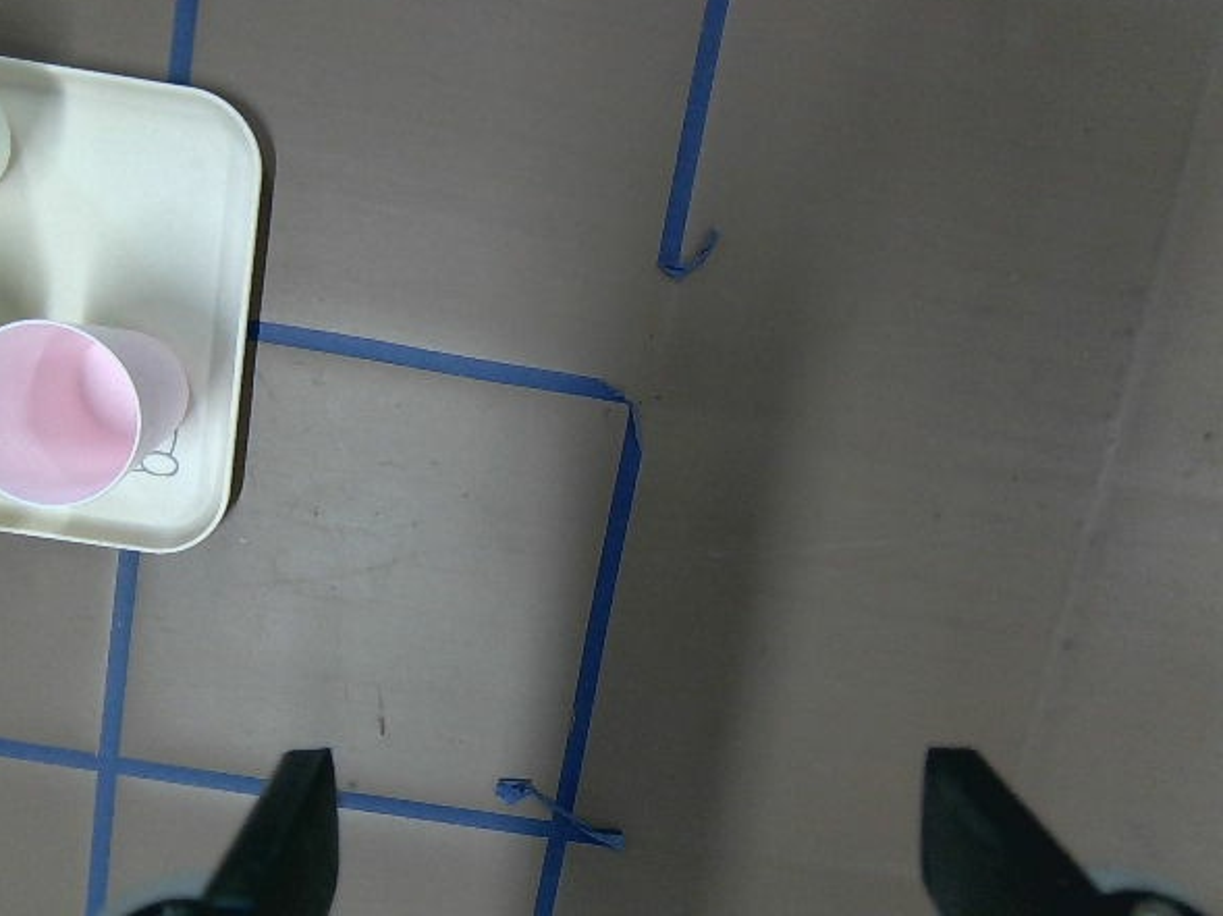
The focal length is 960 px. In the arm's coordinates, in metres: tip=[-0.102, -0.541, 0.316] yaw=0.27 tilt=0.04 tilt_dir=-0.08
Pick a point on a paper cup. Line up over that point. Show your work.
Paper cup: pixel (63, 406)
Spot straight below the gripper: (572, 456)
Error right in the image ≈ -0.241 m
Error up in the image ≈ 0.033 m
Image right, in the arm's axes = (cos(yaw), sin(yaw)) = (cos(0.27), sin(0.27)) = (0.964, 0.267)
Image up, in the arm's axes = (-sin(yaw), cos(yaw)) = (-0.267, 0.964)
Move = error right · image right + error up · image up = -0.241 · (0.964, 0.267) + 0.033 · (-0.267, 0.964) = (-0.241, -0.033) m
Target = tip + move = (-0.102, -0.541) + (-0.241, -0.033) = (-0.343, -0.574) m
Distance to move = √((-0.241)² + (-0.033)²) = 0.243 m
Already lined up (within 0.02 m)? 0.243 ≥ 0.02, so no
